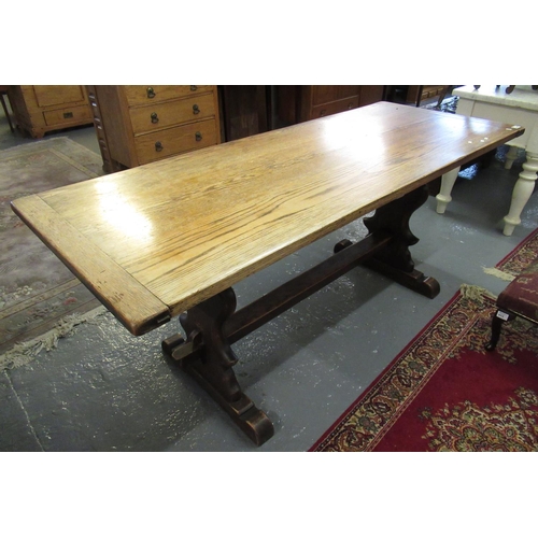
Input: How far does the camera sit from the drawer front located at [159, 93]?
(A) 3.89 m
(B) 7.05 m
Output: (A)
Input: Give me the direct distance from the drawer front located at [159, 93] to the table top plank located at [254, 197].
(A) 1.89 m
(B) 6.19 m
(C) 3.42 m
(D) 11.19 m
Output: (A)
Input: Quick one: the cabinet located at [153, 122] or the table top plank located at [254, 197], which is farther out from the camera?
(A) the cabinet
(B) the table top plank
Output: (A)
